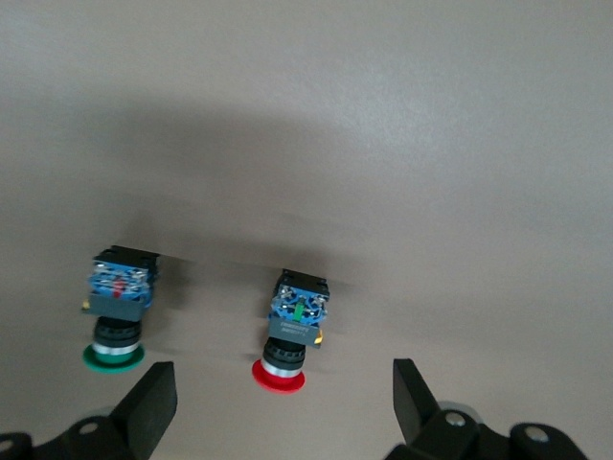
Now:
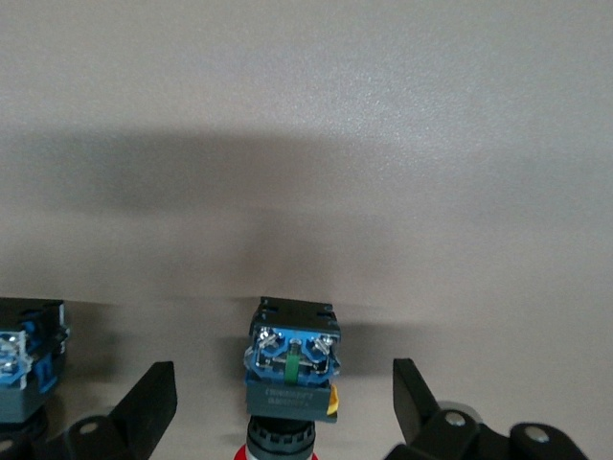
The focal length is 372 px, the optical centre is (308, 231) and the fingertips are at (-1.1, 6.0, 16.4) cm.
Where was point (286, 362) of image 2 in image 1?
[295, 308]
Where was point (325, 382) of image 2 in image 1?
[316, 323]
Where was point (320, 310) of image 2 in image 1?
[318, 282]
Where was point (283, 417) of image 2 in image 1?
[288, 340]
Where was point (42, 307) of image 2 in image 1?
[151, 256]
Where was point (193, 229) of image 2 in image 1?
[247, 221]
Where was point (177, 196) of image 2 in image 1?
[237, 193]
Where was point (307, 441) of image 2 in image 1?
[301, 358]
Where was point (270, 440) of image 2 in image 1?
[279, 353]
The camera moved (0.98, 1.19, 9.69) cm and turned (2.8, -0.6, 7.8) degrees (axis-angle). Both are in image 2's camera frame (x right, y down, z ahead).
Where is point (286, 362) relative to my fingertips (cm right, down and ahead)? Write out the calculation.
Match in image 1: (295, 308)
Lens distortion: small
Corrected for the turn = (295, 308) rotated by (-2.8, 0.6, -7.8) degrees = (311, 328)
Shift in y = 328 - 362 = -34 px
Pixels from centre = 328 - 231 = 97 px
Depth = (focal length × move down - pixels from centre × move ahead) / shift = (372 × 1.19 - 97 × 9.69) / (-34) = (442.68 - 939.93) / (-34) = -497.25 / (-34) = 14.6 cm
Right of the camera = (x - centre x) × depth / focal length = (286 - 308) × 14.6 / 372 = -0.9 cm
Down from the camera = (y - centre y) × depth / focal length = (362 - 231) × 14.6 / 372 = 5.1 cm
From the fingertips = (right, down, depth) - fingertips = (-0.9, 5.1, 14.6) - (-1.1, 6.0, 16.4) = (0.2, -0.9, -1.8) cm
Between the fingers? maybe
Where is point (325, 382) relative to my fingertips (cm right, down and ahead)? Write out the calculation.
Match in image 1: (316, 323)
Lens distortion: small
Corrected for the turn = (316, 323) rotated by (-2.8, 0.6, -7.8) degrees = (334, 340)
Shift in y = 340 - 382 = -42 px
Pixels from centre = 340 - 231 = 109 px
Depth = (focal length × move down - pixels from centre × move ahead) / shift = (372 × 1.19 - 109 × 9.69) / (-42) = (442.68 - 1056.21) / (-42) = -613.53 / (-42) = 14.6 cm
Right of the camera = (x - centre x) × depth / focal length = (325 - 308) × 14.6 / 372 = 0.7 cm
Down from the camera = (y - centre y) × depth / focal length = (382 - 231) × 14.6 / 372 = 5.9 cm
From the fingertips = (right, down, depth) - fingertips = (0.7, 5.9, 14.6) - (-1.1, 6.0, 16.4) = (1.8, -0.1, -1.8) cm
Between the fingers? yes
